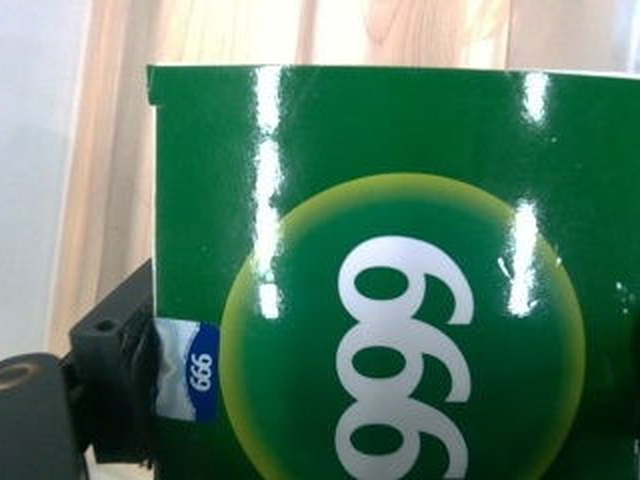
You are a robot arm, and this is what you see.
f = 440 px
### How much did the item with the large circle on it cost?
I can't tell its price from this photo.

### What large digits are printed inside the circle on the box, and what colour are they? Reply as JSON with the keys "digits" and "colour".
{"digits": "999", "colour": "white"}

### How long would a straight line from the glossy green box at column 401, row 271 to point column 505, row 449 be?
Around 1.3 inches

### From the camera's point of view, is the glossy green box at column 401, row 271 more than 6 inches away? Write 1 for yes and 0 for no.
0

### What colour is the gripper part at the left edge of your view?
Black

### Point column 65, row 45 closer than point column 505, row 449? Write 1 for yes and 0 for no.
0

